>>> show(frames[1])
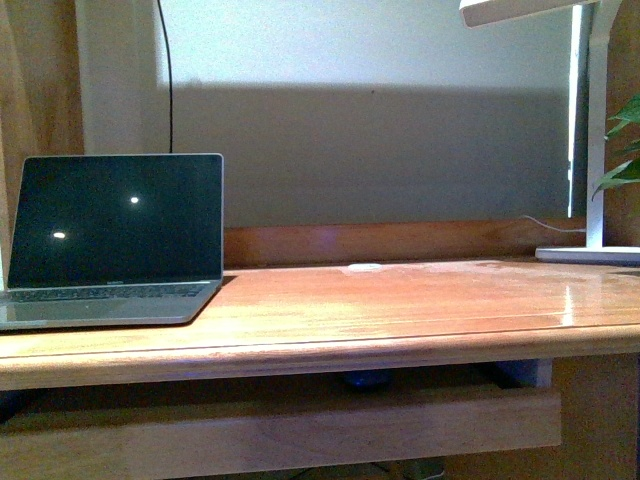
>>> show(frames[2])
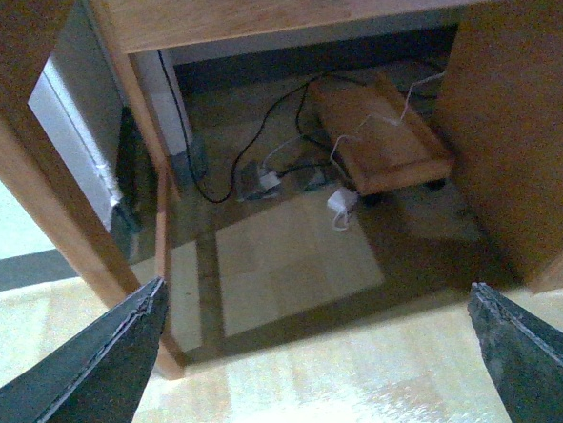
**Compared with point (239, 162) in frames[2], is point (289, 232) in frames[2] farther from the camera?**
no

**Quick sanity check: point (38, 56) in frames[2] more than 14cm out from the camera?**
yes

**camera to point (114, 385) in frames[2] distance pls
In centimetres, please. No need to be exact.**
8

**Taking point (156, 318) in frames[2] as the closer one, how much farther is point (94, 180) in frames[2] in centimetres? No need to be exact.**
71

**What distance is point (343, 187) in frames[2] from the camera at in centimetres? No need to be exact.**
102

